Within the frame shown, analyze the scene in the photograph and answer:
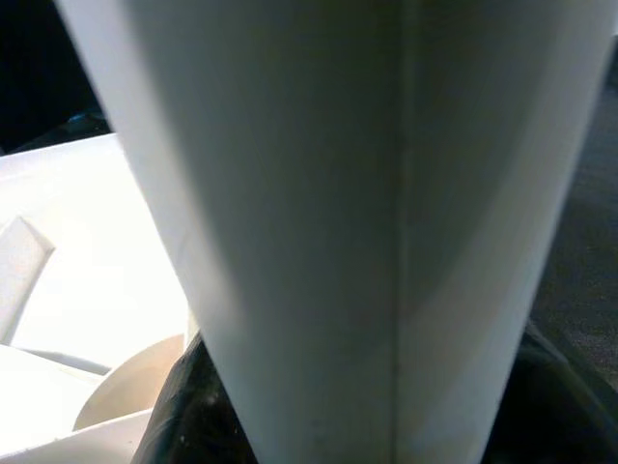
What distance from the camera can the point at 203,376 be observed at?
65 mm

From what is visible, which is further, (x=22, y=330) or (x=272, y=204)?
(x=22, y=330)

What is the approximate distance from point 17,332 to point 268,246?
0.253 meters

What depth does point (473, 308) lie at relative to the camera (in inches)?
2.43

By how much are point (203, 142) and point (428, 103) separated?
0.098ft

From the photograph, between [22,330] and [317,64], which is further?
[22,330]

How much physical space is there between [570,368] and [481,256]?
0.082 ft

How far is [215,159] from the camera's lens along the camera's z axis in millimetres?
54

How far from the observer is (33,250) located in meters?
0.289

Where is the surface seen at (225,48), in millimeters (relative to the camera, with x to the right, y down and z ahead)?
(-10, -21, 46)

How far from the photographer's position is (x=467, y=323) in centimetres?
6.2

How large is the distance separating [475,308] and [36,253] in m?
0.321

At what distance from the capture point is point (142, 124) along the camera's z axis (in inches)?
2.50

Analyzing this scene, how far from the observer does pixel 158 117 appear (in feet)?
0.193

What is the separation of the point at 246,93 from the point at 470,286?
0.043m

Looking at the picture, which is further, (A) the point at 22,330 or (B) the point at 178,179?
(A) the point at 22,330

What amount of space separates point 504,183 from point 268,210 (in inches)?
1.53

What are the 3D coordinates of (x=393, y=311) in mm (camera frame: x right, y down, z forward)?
(12, 12, 56)

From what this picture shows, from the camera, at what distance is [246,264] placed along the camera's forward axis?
0.059 metres

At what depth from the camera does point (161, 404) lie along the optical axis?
0.063m

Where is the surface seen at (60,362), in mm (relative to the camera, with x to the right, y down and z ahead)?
(-138, 75, 215)
